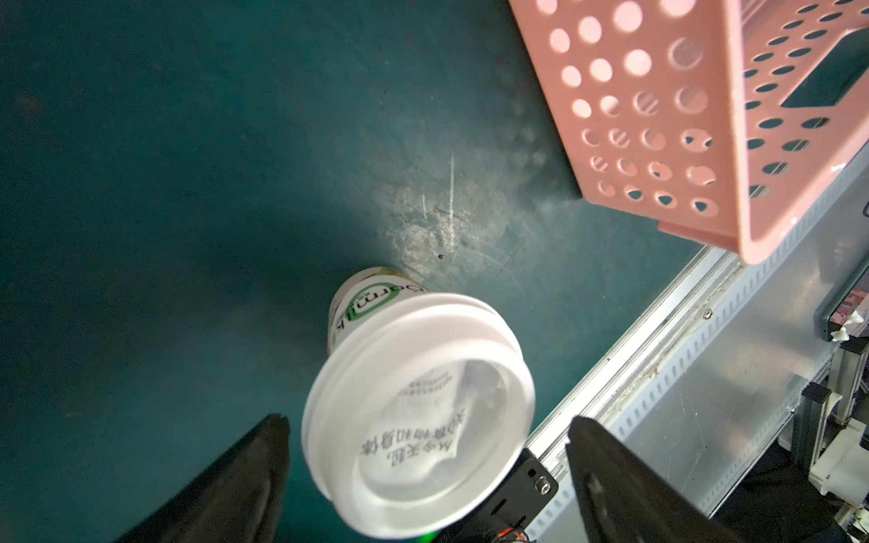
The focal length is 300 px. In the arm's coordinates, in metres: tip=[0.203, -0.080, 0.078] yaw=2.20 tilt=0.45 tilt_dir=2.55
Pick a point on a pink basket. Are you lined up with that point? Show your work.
Pink basket: at (668, 80)
Spot straight below the gripper: (430, 434)
Error right in the image: about 0.085 m
Error up in the image: about 0.099 m
Image right, in the arm's axes = (cos(yaw), sin(yaw)) = (cos(2.20), sin(2.20)) = (-0.589, 0.808)
Image up, in the arm's axes = (-sin(yaw), cos(yaw)) = (-0.808, -0.589)
Move = error right * image right + error up * image up = 0.085 * (-0.589, 0.808) + 0.099 * (-0.808, -0.589) = (-0.130, 0.010) m
Target = tip + move = (0.203, -0.080) + (-0.130, 0.010) = (0.073, -0.070) m
Length of the move = sqrt((-0.130)^2 + 0.010^2) = 0.130 m
Lined up (within 0.02 m)? 0.130 >= 0.02, so no
